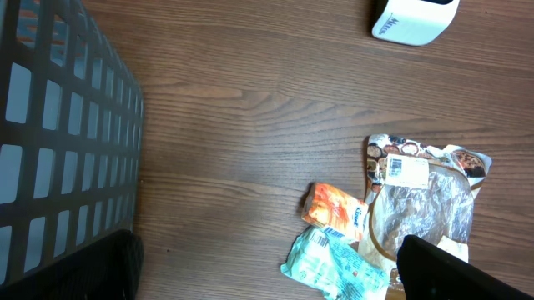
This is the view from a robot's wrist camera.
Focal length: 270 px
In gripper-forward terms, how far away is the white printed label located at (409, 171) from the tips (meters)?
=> 0.22 meters
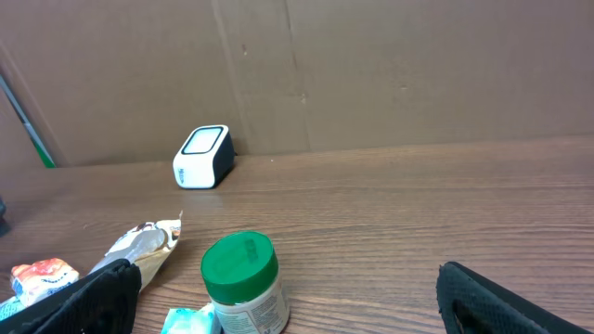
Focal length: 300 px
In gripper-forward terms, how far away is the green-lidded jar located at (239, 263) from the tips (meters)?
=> 0.13 meters
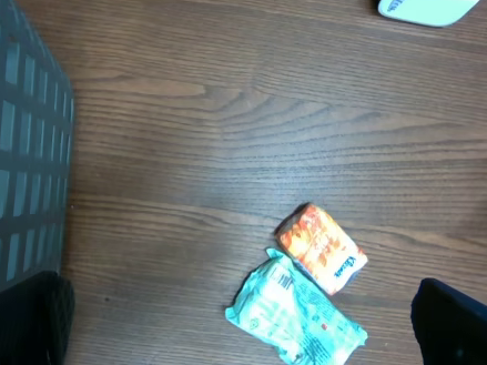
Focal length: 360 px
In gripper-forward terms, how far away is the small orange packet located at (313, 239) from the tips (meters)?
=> 0.20 meters
